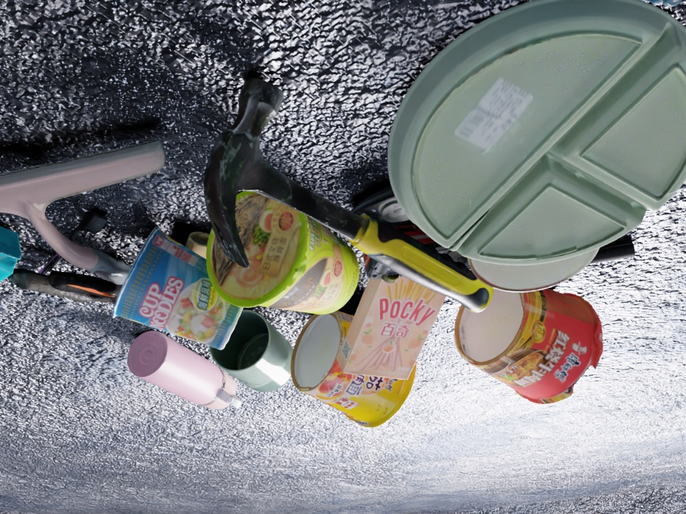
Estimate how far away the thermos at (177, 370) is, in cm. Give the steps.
Edges: (129, 346), (239, 404)
Physical span parallel to the image plane: about 17.7 cm
Span in pixels = sqrt((239 - 129)^2 + (404 - 346)^2) = 124 px
Focal length: about 660 px
Distance from the camera = focal length * physical span / span in pixels = 660 * 17.7 / 124 = 94.2 cm
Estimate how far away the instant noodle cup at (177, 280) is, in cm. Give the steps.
Edges: (130, 269), (237, 322)
Physical span parallel to the image plane: about 11.6 cm
Span in pixels = sqrt((237 - 130)^2 + (322 - 269)^2) = 119 px
Distance from the camera = focal length * physical span / span in pixels = 660 * 11.6 / 119 = 64.3 cm
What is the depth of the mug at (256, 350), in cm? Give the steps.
Edges: (232, 331), (289, 378)
Physical span parallel to the image plane: about 9.6 cm
Span in pixels = sqrt((289 - 232)^2 + (378 - 331)^2) = 74 px
Distance from the camera = focal length * physical span / span in pixels = 660 * 9.6 / 74 = 85.6 cm
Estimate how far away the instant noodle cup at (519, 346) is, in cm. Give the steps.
Edges: (455, 343), (602, 343)
Physical span parallel to the image plane: about 17.0 cm
Span in pixels = 602 - 455 = 147 px
Distance from the camera = focal length * physical span / span in pixels = 660 * 17.0 / 147 = 76.3 cm
